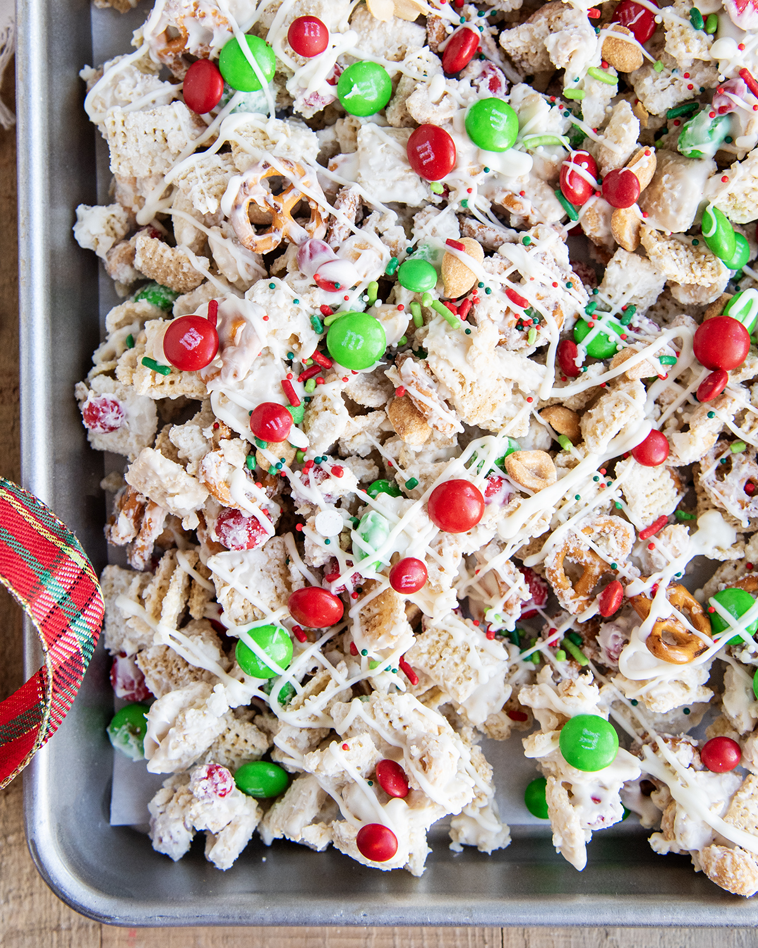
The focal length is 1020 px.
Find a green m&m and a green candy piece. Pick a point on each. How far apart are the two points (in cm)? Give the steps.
Green m&m: pixel (242, 67), depth ≈ 24.3 cm
Green candy piece: pixel (269, 646), depth ≈ 24.4 cm
Gap across the image ≈ 13.8 cm
Depth gap = 24.4 - 24.3 = 0.1 cm
Straight-line distance = √(gap across the image² + depth gap²) = √(13.8² + 0.1²) = 13.8 cm
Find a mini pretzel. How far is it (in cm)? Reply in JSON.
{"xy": [276, 206], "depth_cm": 24.1}
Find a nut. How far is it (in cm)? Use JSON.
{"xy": [460, 270], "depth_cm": 23.7}
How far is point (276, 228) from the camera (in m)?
0.24
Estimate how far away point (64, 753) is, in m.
0.25
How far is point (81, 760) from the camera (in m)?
0.26
